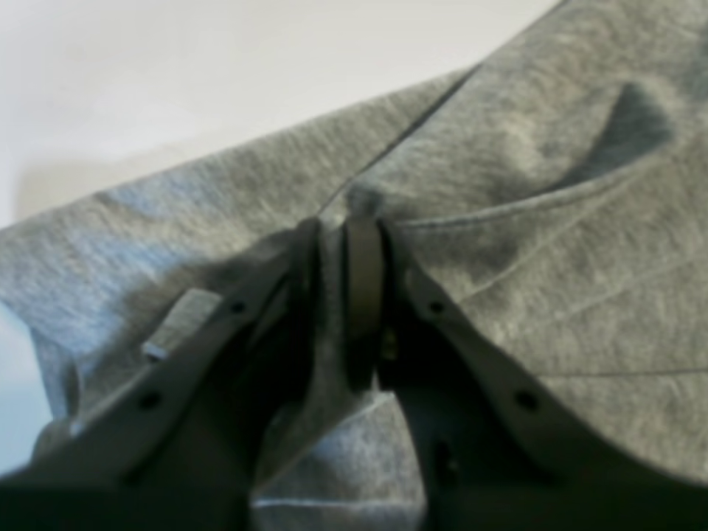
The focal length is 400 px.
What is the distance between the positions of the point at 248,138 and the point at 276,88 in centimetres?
1.8

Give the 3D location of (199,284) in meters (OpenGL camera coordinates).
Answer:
(-0.046, -0.006, -0.119)

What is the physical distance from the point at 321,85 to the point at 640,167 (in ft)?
0.351

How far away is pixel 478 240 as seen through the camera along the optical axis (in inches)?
4.82

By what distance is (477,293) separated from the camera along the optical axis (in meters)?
0.124

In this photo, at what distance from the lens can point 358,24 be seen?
12.7 cm

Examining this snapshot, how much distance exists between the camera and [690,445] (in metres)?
0.133

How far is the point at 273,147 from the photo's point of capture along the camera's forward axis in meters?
0.126

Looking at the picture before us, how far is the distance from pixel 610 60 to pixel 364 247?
109 millimetres

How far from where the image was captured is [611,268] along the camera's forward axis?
129 mm

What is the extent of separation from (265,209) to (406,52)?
0.224ft

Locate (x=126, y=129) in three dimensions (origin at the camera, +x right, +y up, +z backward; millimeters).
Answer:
(-72, 43, -124)

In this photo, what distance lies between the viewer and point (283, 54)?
0.411 ft

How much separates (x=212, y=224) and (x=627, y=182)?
0.437 ft

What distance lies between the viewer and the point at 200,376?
67 mm

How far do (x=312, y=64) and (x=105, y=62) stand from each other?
2.53 inches

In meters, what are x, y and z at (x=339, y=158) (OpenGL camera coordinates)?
(-0.005, 0.034, -0.127)

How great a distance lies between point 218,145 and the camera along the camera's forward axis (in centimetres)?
12.6
